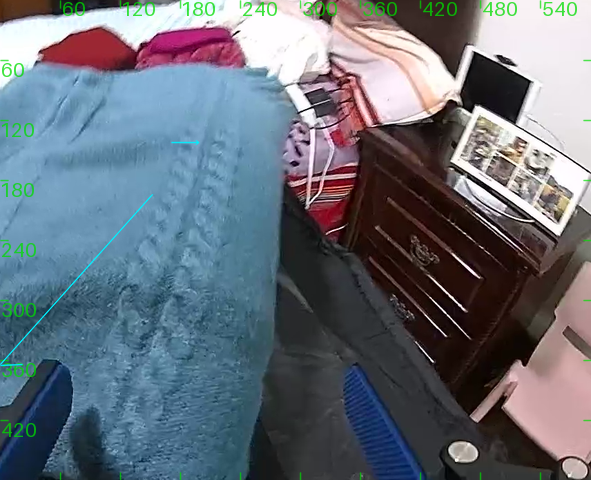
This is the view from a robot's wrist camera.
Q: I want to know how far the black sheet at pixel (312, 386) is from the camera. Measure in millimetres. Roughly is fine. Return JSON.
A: {"answer_mm": 192}
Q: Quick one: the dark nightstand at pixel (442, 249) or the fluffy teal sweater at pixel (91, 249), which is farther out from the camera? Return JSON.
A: {"answer": "dark nightstand"}
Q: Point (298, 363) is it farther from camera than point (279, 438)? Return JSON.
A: {"answer": true}
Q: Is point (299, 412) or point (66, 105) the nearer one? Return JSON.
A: {"answer": "point (299, 412)"}
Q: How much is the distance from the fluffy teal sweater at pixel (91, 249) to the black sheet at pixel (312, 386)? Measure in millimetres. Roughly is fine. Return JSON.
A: {"answer_mm": 116}
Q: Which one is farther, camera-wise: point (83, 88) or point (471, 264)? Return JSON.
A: {"answer": "point (471, 264)"}
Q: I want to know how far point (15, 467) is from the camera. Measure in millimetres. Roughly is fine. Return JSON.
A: {"answer_mm": 63}
